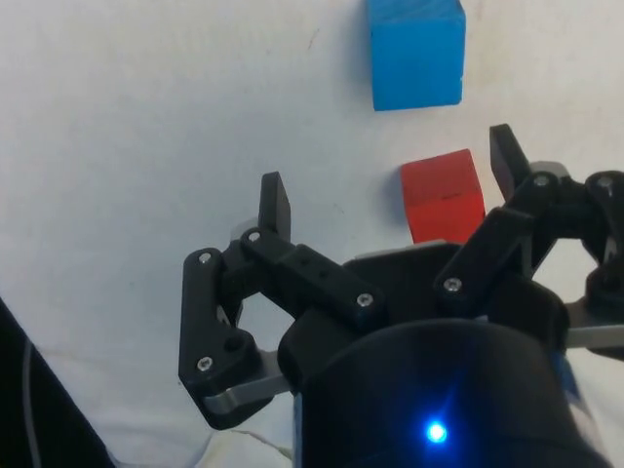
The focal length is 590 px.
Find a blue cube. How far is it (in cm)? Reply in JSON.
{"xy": [416, 54], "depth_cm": 31.3}
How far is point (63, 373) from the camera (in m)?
0.60
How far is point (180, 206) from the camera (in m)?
0.45
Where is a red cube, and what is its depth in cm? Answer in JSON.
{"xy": [444, 195], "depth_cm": 38.0}
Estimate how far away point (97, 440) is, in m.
0.69
